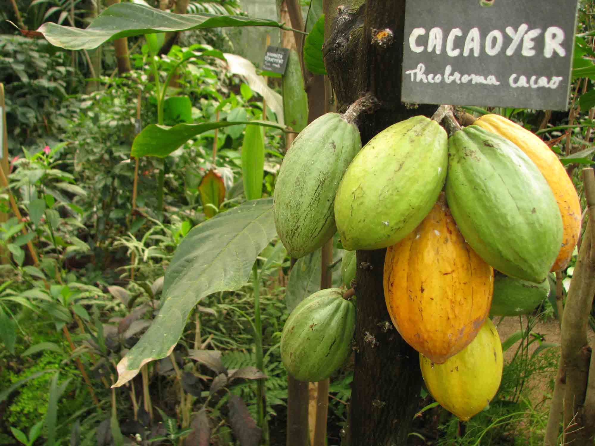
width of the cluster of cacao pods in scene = 296 millimetres.
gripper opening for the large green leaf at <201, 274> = 96 millimetres.
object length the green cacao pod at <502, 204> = 163 millimetres.
